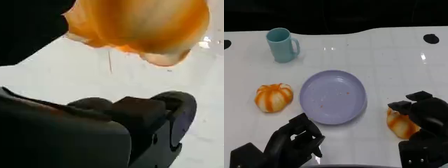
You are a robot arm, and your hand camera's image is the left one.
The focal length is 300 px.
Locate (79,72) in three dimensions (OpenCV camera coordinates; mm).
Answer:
(-32, -12, 307)

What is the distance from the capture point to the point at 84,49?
27.0 centimetres

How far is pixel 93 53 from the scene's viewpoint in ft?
0.888

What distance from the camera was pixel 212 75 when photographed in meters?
0.249

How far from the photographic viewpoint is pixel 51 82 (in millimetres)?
344

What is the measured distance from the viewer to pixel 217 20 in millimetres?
195

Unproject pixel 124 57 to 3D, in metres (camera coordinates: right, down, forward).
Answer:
(0.011, -0.023, 0.263)

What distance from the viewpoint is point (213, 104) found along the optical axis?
0.944 feet

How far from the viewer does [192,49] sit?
0.227 m

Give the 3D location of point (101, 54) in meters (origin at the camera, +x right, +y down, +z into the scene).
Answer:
(-0.009, -0.027, 0.270)

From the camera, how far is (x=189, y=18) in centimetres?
17.8

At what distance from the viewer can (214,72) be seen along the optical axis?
0.245m
